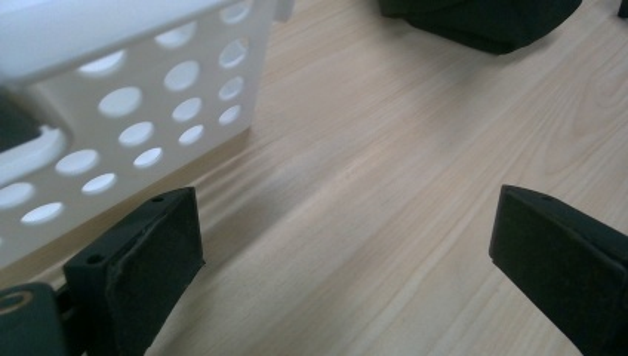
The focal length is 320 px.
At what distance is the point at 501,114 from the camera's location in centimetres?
18.1

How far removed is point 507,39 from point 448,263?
0.460ft

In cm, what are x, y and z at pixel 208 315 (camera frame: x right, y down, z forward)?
(-3.6, 4.6, 10.8)

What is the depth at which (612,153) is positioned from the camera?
19.0 centimetres

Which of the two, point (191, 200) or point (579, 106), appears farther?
point (579, 106)

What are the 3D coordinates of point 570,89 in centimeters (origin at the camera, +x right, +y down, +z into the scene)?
(16.6, -5.7, 20.6)

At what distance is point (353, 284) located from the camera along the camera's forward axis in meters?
0.123

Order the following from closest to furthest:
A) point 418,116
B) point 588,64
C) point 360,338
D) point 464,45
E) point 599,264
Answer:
point 599,264, point 360,338, point 418,116, point 464,45, point 588,64

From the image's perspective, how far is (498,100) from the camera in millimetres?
185

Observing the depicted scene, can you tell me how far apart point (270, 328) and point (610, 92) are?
0.263 m

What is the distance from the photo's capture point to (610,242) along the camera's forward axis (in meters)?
0.063

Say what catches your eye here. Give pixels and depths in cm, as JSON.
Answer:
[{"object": "basket wall", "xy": [150, 97], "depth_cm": 7.7}]

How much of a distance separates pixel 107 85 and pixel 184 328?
0.259ft

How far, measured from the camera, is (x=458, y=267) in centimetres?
13.7

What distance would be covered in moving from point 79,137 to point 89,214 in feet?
0.143

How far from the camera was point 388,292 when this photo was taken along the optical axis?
0.125m

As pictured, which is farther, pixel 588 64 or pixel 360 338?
pixel 588 64

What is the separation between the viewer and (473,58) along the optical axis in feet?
0.639
